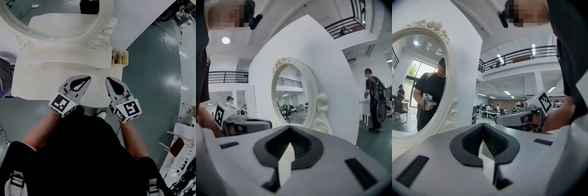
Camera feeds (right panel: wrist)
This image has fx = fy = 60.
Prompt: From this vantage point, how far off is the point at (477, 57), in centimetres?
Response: 52.1 cm

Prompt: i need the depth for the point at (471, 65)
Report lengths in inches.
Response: 17.5 in

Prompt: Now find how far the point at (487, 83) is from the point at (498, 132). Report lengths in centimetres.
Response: 368.6 cm

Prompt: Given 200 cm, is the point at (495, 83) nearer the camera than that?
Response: No

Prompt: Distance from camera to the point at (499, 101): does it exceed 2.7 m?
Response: Yes

